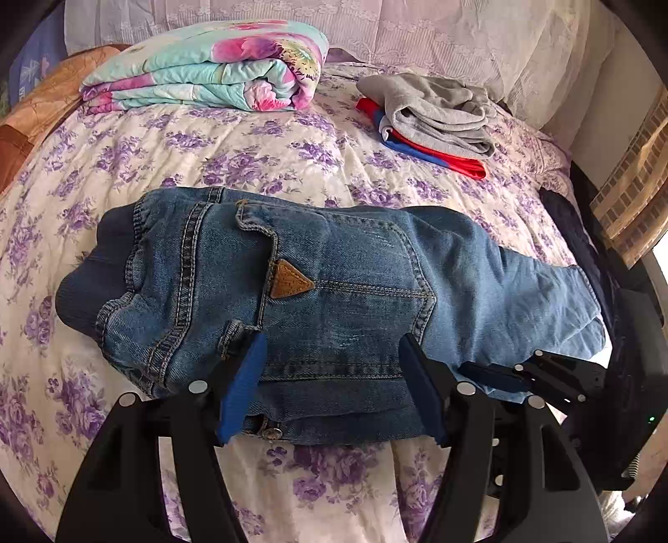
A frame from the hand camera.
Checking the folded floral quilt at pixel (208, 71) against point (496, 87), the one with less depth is the folded floral quilt at pixel (208, 71).
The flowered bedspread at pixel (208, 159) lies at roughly 22.4 cm from the camera.
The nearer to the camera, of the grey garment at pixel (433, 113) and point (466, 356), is point (466, 356).
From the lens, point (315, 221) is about 13.8 cm away.
